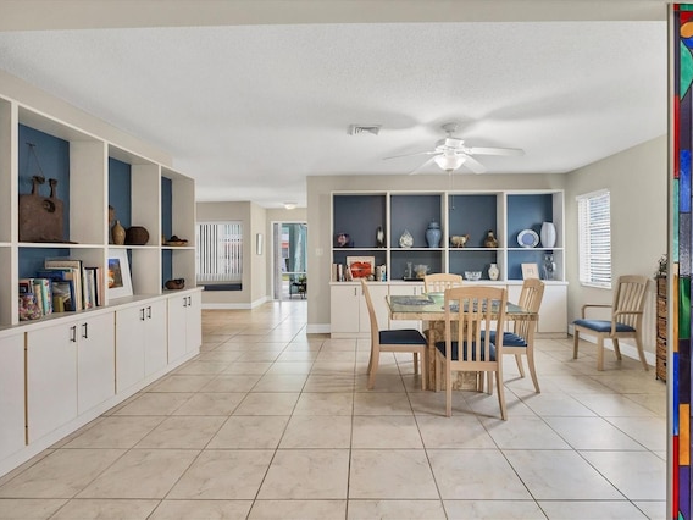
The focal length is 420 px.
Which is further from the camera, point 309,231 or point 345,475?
point 309,231

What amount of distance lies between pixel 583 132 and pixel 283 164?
373cm

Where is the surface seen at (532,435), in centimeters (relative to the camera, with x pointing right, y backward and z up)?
(130, -289, -122)

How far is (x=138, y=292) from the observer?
15.0 feet

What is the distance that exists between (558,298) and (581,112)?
3.26 m

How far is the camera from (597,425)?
3046 millimetres

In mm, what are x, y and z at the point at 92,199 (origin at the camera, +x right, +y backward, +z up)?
(-2178, -3649, 518)

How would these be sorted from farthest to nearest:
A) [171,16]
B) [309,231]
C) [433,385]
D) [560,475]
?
[309,231], [433,385], [560,475], [171,16]

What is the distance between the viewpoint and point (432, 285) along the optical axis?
540 centimetres

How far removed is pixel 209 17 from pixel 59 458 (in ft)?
8.95

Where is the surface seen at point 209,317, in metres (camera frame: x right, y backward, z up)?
(-2.82, -8.69, -1.19)

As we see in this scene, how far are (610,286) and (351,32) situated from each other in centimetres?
488

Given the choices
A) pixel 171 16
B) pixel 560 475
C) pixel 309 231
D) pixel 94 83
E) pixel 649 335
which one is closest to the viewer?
pixel 171 16

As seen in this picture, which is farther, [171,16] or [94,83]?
[94,83]

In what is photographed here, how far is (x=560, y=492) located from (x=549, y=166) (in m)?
4.99

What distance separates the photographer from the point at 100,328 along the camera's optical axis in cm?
332

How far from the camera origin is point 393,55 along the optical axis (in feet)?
8.91

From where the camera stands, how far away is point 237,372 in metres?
4.53

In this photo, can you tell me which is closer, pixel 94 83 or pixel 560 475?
pixel 560 475

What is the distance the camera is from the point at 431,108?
363 centimetres

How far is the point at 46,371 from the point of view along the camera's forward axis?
9.09ft

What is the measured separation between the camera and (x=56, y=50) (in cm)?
271

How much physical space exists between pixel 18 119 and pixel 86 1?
1.72m
